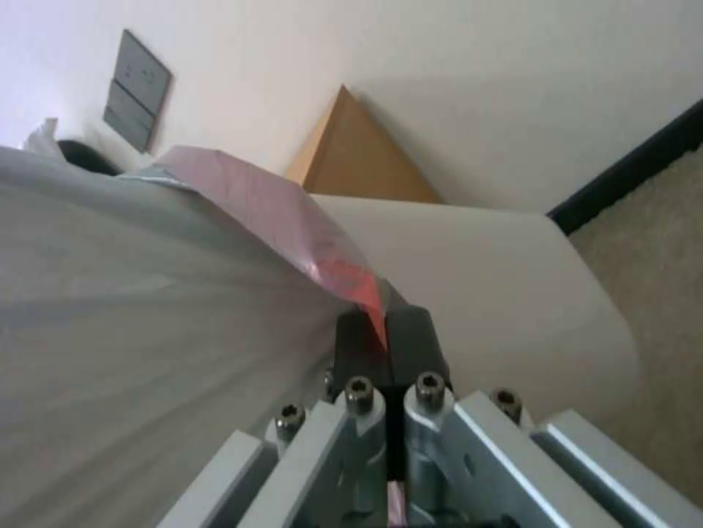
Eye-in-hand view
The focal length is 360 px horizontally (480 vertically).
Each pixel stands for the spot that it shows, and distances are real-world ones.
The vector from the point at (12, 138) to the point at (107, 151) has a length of 23 cm.
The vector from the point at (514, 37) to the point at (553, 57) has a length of 6 cm.
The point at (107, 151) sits 76 cm from the camera.
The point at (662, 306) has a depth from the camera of 49 cm.
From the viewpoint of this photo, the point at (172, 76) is 64 cm away.
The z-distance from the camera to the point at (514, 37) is 51 cm.
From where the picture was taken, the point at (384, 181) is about 56 cm away.
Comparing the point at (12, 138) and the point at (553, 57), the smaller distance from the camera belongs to the point at (553, 57).
